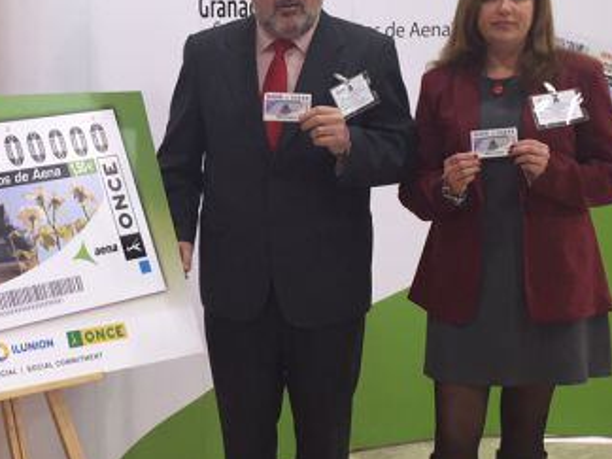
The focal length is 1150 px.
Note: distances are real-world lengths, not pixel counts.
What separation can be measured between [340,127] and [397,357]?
164 centimetres

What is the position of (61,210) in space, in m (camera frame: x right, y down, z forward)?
(-0.51, -0.04, 2.37)

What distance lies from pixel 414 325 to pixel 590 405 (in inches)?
28.1

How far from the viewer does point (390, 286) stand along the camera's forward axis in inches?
155

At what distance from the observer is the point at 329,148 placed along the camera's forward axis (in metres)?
2.57

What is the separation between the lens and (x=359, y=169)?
2588mm

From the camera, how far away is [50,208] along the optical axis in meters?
2.35

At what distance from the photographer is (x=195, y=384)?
3.47 metres

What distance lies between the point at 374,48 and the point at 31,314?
102 cm

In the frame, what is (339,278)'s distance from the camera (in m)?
2.70

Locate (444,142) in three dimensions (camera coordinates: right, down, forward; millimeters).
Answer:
(313, -200, 2684)

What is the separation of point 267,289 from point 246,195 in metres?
0.23

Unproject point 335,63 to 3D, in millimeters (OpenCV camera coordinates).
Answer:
(66, -384, 2670)

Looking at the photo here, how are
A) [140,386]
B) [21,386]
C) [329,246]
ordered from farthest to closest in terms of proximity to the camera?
[140,386]
[329,246]
[21,386]

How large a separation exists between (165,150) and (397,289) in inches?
54.2

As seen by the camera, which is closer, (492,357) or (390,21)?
(492,357)

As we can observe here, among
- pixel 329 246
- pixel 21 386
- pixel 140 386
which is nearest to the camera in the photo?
pixel 21 386

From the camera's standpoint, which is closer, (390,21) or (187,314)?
(187,314)

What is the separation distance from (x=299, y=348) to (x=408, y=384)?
4.58ft

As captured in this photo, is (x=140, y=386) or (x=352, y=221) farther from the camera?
(x=140, y=386)

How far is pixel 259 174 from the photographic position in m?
2.67

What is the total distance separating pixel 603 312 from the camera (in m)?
2.71

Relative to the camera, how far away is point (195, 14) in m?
3.25
